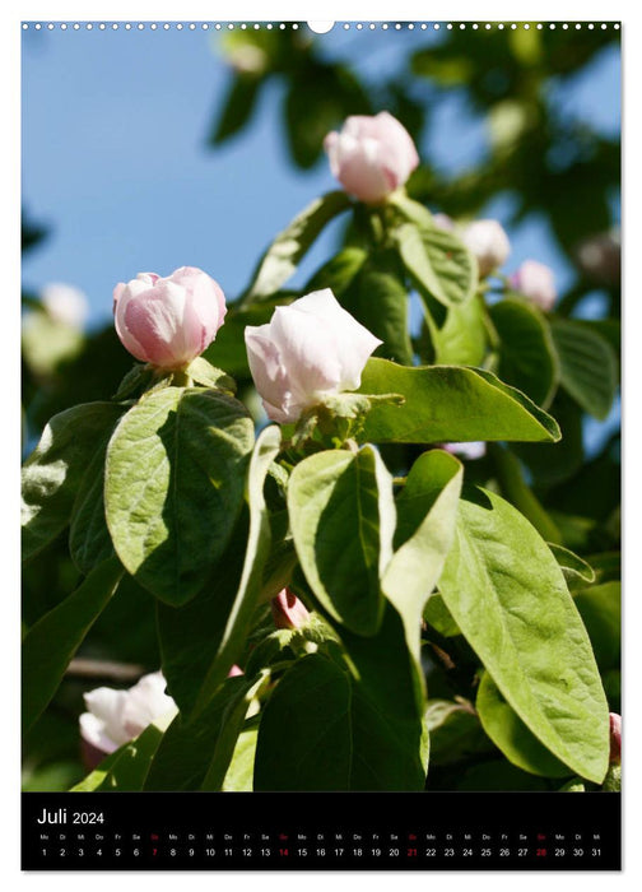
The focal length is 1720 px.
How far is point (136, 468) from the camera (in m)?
0.433
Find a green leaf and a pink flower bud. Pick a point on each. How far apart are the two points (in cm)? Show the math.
Green leaf: at (526, 630), depth ~ 44.4 cm
Pink flower bud: at (306, 354), depth ~ 43.9 cm
Gap across the image ~ 9.1 cm
Depth gap = 44.4 - 43.9 = 0.5 cm
Straight-line distance = sqrt(gap across the image**2 + depth gap**2) = sqrt(9.1**2 + 0.5**2) = 9.1 cm
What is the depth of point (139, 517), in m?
0.425
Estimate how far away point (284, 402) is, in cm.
44.6
